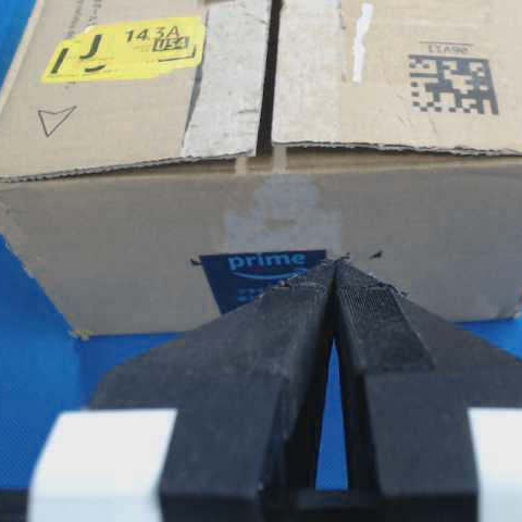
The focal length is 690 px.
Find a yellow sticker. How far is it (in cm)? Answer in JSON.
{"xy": [147, 49], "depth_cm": 25.2}
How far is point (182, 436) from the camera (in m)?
0.065
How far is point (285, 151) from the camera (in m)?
0.226
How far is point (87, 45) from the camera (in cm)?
25.7
